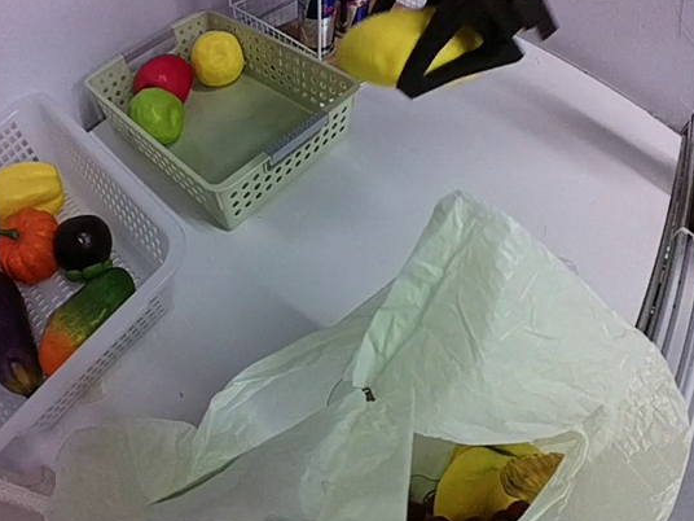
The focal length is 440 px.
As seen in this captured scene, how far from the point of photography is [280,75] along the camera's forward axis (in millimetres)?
531

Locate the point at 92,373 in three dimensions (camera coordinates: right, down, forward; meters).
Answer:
(-0.222, 0.100, 0.334)

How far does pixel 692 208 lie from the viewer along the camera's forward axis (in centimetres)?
48.2

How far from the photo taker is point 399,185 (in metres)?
0.490

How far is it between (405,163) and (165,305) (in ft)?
1.014

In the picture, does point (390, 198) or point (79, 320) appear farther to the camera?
point (390, 198)

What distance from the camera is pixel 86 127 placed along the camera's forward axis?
1.767 feet

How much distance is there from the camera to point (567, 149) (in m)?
0.540

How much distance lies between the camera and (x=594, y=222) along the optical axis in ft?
1.582

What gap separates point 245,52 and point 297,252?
308 millimetres

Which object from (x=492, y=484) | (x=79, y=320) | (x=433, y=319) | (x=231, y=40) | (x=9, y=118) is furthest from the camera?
(x=231, y=40)

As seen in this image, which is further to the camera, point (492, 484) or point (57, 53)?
point (57, 53)

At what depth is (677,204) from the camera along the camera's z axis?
50.3 centimetres

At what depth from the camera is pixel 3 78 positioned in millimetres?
385

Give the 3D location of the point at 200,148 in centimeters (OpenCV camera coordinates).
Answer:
(-17.8, -13.5, 50.2)

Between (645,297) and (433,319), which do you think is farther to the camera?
(645,297)

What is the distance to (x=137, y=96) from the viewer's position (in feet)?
1.475

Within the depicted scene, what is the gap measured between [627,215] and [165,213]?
533 mm

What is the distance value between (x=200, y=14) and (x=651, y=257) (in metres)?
0.685

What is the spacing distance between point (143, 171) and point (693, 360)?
0.679 m

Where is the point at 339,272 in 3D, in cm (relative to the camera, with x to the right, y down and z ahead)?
(-0.7, 1.2, 43.2)

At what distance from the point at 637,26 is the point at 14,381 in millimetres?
957

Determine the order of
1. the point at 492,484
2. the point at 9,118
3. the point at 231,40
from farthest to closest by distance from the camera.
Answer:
the point at 231,40
the point at 9,118
the point at 492,484
